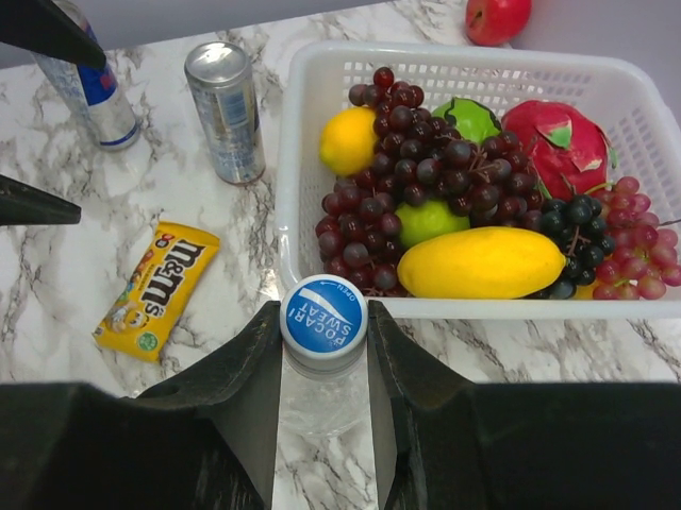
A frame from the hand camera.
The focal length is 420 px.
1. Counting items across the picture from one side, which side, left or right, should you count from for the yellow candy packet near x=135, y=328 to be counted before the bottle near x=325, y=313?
left
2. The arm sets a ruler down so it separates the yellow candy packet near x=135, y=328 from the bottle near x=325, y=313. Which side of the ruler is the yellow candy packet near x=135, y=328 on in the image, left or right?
left
